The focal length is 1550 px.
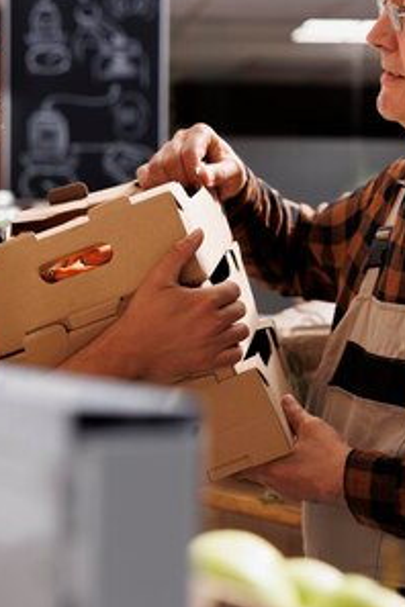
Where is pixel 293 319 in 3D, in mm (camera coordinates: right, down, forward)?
(167, 30, 2849)

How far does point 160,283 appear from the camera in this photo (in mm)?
2032

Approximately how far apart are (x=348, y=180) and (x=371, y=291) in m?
6.71

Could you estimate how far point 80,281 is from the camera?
205 cm

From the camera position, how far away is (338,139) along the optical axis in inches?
357

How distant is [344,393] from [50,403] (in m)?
1.62

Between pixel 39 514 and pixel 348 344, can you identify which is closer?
pixel 39 514

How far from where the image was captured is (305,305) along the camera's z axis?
3.06 m

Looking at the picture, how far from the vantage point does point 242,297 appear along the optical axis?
2.20 m

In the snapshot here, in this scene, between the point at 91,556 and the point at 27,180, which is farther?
the point at 27,180

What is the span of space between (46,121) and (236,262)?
4203mm

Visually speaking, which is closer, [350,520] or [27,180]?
[350,520]

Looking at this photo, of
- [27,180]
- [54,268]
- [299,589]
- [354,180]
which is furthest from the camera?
[354,180]

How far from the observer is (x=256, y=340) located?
7.67 ft

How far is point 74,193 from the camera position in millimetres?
2346

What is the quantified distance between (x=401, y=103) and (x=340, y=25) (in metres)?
6.35

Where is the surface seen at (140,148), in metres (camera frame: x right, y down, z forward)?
(-0.26, -0.64, 6.46)

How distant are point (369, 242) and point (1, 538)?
5.82 feet

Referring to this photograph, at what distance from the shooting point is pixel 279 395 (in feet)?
7.41

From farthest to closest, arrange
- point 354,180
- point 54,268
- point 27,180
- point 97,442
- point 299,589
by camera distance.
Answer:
1. point 354,180
2. point 27,180
3. point 54,268
4. point 299,589
5. point 97,442

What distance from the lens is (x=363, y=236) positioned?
2.55 m

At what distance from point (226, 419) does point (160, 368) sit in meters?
0.15

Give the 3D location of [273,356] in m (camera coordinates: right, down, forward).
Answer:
(0.11, 0.08, 2.34)
